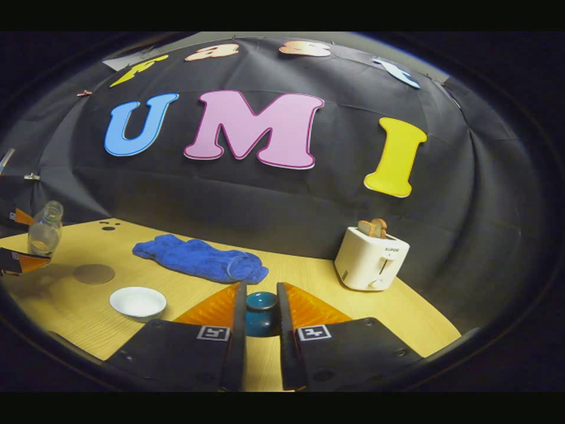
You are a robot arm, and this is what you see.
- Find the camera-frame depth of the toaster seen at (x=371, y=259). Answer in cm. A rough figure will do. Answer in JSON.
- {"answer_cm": 34}
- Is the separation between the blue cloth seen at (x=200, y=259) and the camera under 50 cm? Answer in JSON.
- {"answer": true}
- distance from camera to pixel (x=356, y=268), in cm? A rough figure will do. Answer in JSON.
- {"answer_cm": 36}
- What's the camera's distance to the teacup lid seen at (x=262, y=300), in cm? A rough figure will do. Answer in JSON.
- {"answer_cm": 11}
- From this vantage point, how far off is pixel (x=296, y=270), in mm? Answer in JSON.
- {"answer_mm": 445}
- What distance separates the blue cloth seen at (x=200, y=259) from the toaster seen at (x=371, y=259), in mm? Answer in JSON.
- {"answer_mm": 392}
